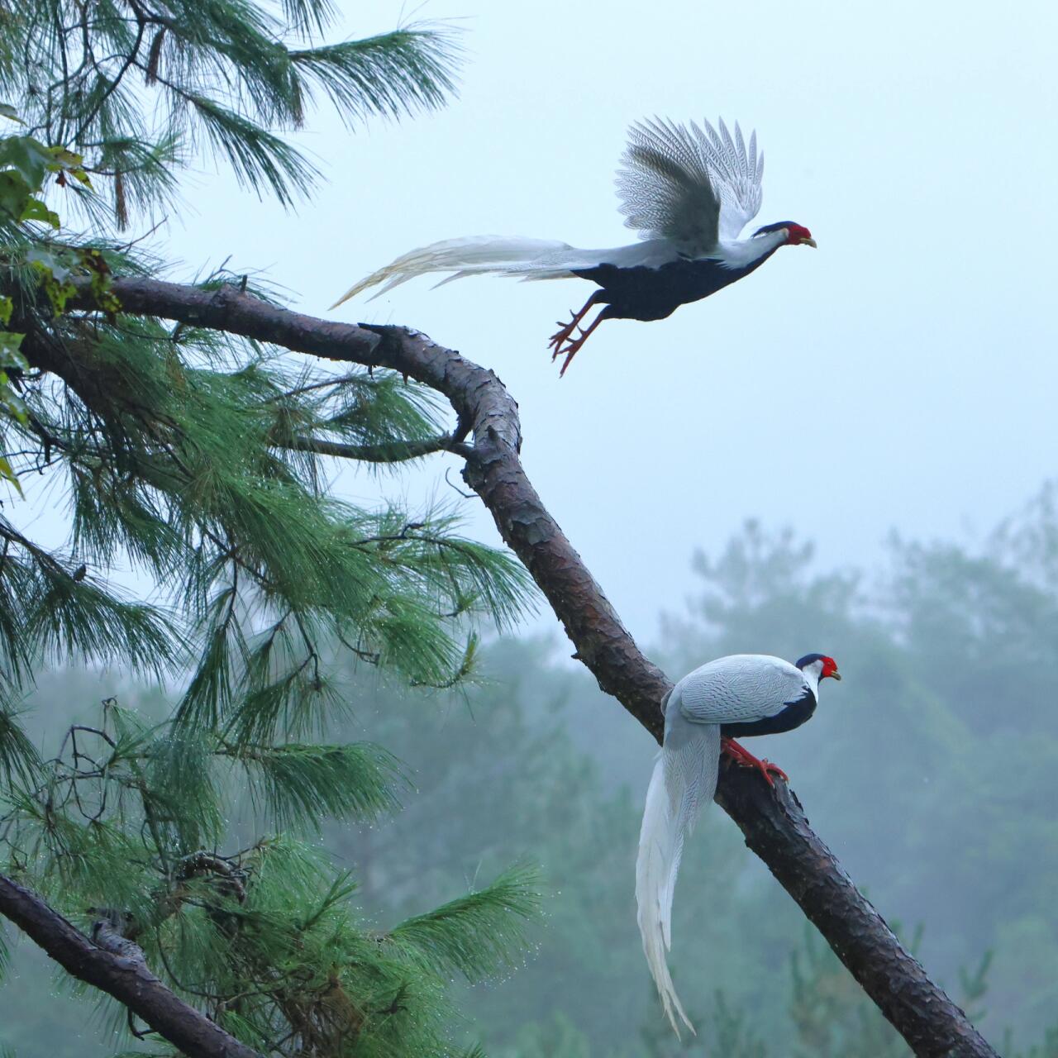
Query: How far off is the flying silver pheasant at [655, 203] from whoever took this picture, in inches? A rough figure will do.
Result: 170 in
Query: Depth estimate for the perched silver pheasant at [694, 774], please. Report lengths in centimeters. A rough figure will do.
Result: 377 cm
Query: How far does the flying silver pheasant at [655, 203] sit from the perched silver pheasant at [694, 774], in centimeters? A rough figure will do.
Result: 124 cm
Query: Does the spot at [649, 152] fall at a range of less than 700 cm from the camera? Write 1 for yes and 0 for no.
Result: 1
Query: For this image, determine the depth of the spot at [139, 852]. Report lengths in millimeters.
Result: 4161 mm
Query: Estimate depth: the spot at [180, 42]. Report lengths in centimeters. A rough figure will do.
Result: 465 cm
